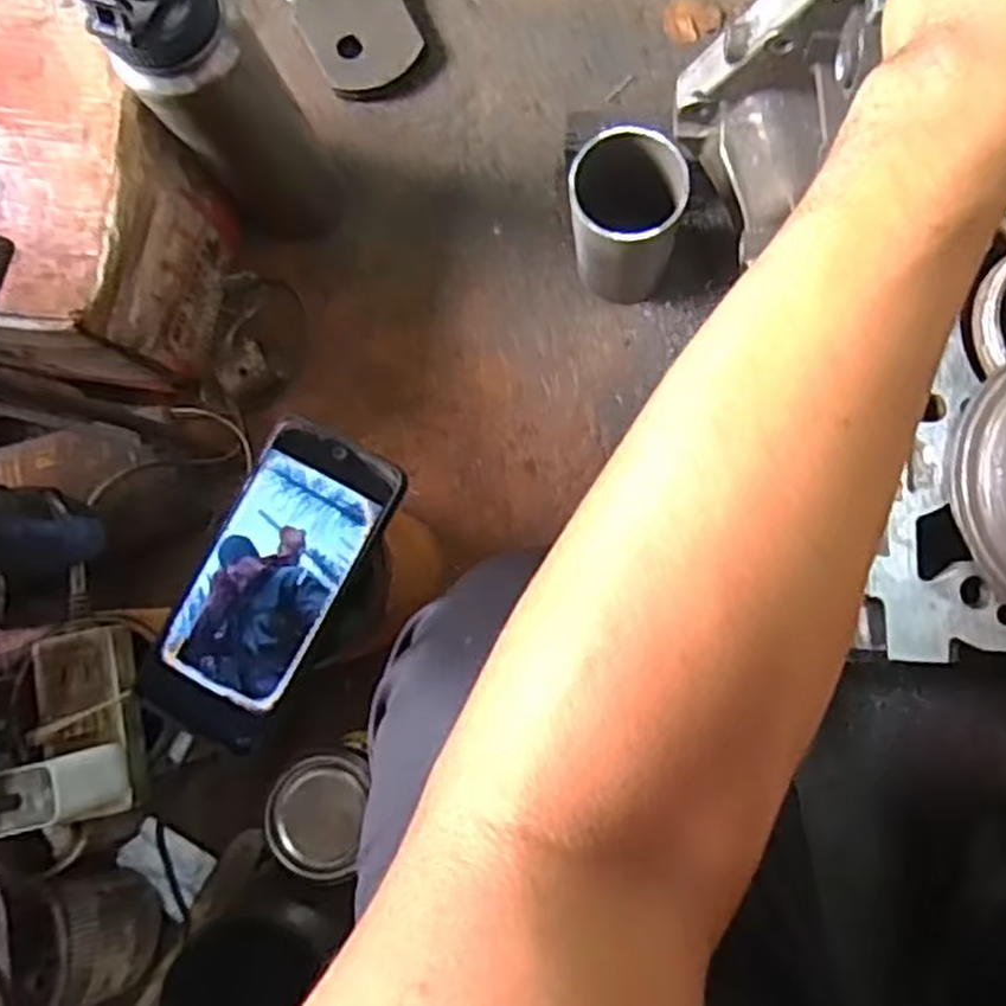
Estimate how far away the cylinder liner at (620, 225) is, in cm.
63.0
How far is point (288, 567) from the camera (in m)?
0.451
